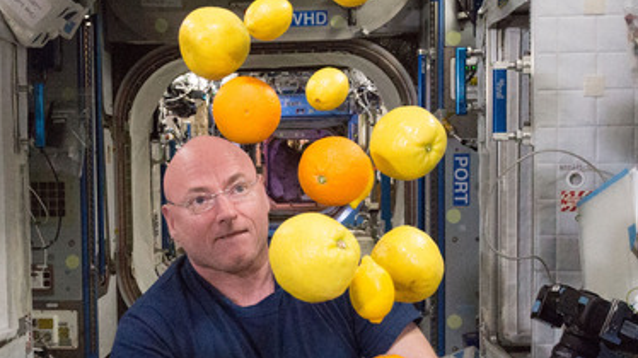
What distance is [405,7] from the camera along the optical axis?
605 centimetres

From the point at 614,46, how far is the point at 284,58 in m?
3.15

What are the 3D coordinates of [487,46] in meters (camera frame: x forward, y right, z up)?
(4.49, 0.92, 0.73)

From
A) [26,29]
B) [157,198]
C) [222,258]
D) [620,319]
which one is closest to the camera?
[222,258]

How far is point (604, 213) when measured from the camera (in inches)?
135

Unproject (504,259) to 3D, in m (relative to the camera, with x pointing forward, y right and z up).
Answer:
(4.29, 1.01, -0.46)

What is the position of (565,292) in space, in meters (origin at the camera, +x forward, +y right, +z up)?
(3.33, 1.04, -0.49)

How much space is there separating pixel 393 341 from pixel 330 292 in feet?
2.96

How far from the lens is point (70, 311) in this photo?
5.59m

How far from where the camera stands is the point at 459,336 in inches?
202

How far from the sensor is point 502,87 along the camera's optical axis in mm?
3978

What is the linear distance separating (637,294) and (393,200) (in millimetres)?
4321

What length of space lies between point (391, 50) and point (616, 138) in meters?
2.75

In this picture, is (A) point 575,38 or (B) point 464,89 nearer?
(A) point 575,38

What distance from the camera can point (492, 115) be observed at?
4.00 metres

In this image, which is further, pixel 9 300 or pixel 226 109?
pixel 9 300

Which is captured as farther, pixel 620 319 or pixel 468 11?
pixel 468 11

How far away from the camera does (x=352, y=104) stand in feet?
40.7

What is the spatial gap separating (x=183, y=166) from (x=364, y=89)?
30.6 feet

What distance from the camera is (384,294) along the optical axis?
56.4 inches

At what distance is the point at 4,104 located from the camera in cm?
450

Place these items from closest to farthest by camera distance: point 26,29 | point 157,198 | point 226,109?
1. point 226,109
2. point 26,29
3. point 157,198

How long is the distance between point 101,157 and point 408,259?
470 centimetres
